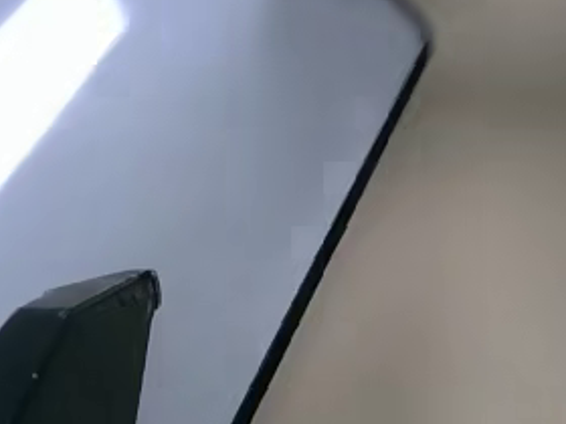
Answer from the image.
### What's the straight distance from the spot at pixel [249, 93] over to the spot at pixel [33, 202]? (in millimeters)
The distance is about 74 mm.

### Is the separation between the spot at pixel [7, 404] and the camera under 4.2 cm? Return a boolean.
false

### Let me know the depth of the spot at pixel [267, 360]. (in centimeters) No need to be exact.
The depth is 22 cm.

